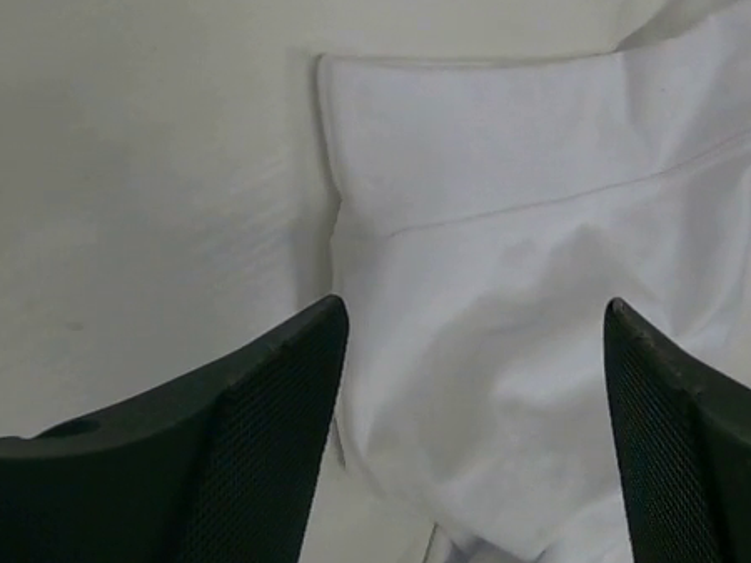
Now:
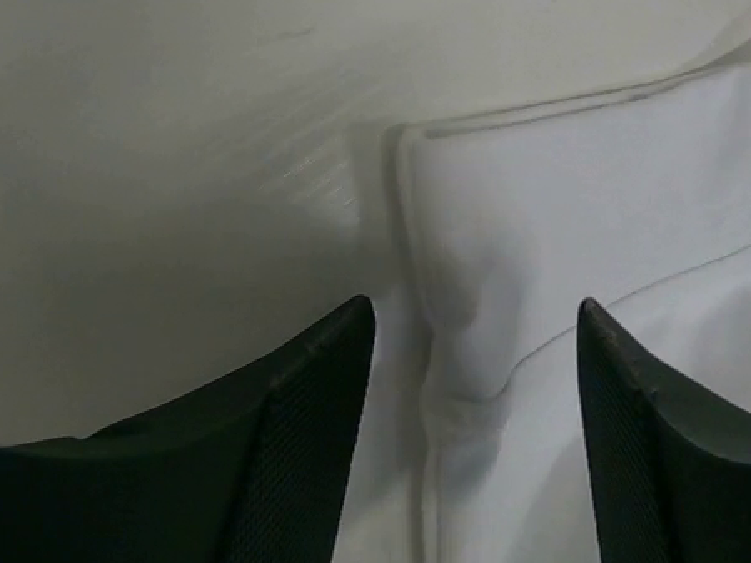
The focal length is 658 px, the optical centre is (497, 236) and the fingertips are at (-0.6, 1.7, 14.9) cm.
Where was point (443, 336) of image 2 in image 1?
[348, 202]
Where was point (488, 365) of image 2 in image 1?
[378, 218]
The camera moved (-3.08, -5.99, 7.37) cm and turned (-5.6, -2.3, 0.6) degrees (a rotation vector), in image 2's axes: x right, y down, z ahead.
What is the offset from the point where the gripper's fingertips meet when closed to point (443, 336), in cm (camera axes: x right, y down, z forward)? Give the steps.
In image 1: (348, 202)
Lens distortion: small
Corrected for the turn = (348, 202) rotated by (5.6, 2.3, -0.6) degrees = (374, 139)
Shift in y = 139 − 336 = -197 px
Pixels from centre = 139 − 236 = -97 px
Depth = (focal length × move down − pixels from centre × move ahead) / shift = (658 × (-5.99) − (-97) × 7.37) / (-197) = (-3941.42 − (-714.89)) / (-197) = -3226.53 / (-197) = 16.4 cm
Right of the camera = (x − centre x) × depth / focal length = (443 − 497) × 16.4 / 658 = -1.3 cm
Down from the camera = (y − centre y) × depth / focal length = (336 − 236) × 16.4 / 658 = 2.5 cm
From the fingertips = (right, down, depth) − fingertips = (-1.3, 2.5, 16.4) − (-0.6, 1.7, 14.9) = (-0.7, 0.8, 1.5) cm
Between the fingers? maybe
